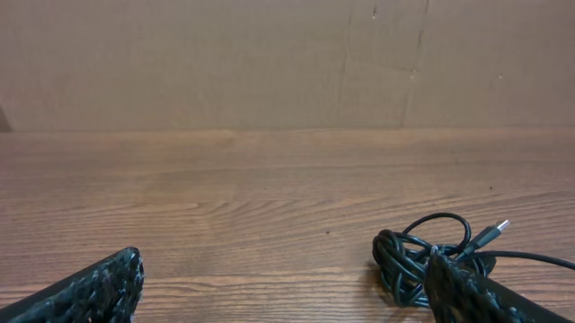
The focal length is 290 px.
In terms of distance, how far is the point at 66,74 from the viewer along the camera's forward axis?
0.544m

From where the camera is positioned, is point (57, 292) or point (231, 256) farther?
point (231, 256)

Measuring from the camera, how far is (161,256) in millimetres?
314

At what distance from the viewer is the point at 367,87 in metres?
0.602

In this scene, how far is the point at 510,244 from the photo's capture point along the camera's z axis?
339 millimetres

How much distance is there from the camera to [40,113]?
57.2cm

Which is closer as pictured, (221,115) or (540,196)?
(540,196)

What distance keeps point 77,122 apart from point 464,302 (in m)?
0.705

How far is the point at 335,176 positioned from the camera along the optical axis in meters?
0.463

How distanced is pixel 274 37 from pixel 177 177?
31.0cm

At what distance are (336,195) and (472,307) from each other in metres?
0.346

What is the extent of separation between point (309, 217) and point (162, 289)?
18.3 cm

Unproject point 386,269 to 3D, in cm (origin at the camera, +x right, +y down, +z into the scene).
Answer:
(9.3, 10.2, 27.4)

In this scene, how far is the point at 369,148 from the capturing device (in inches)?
21.75

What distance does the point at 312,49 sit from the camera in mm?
560

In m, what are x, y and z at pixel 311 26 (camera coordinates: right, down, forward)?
(0.042, -0.253, 0.542)

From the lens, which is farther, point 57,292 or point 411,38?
point 411,38
